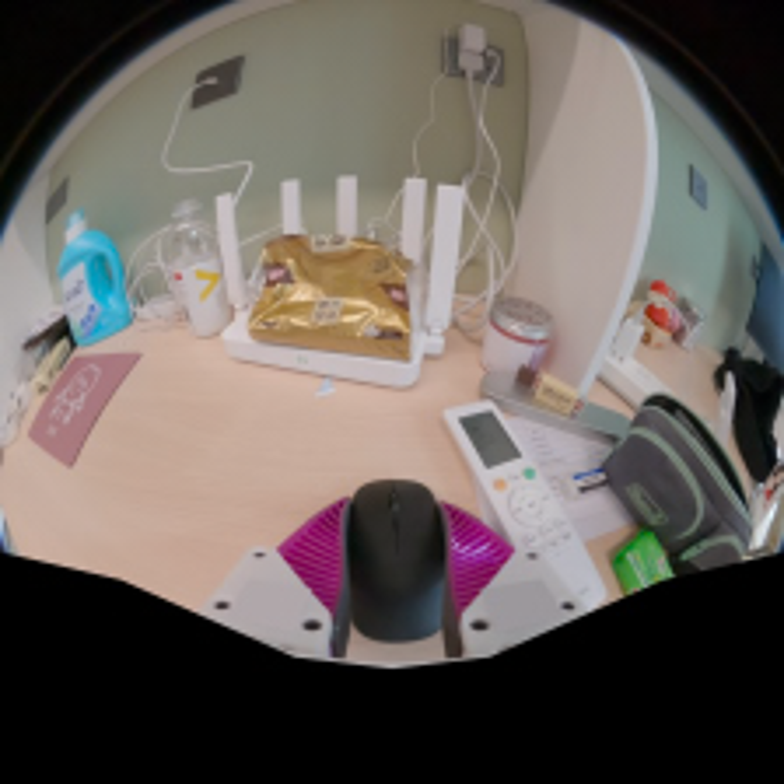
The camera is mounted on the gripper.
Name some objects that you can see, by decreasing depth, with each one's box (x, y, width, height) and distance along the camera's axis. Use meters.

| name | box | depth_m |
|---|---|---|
| white power adapter | [136, 294, 50, 28] | 0.387 |
| white wifi router | [217, 178, 249, 210] | 0.273 |
| clear plastic bottle | [164, 200, 67, 136] | 0.271 |
| white can | [483, 298, 70, 76] | 0.269 |
| gold foil package | [248, 234, 162, 126] | 0.260 |
| white paper sheet | [508, 416, 122, 126] | 0.193 |
| white remote control | [444, 402, 162, 207] | 0.177 |

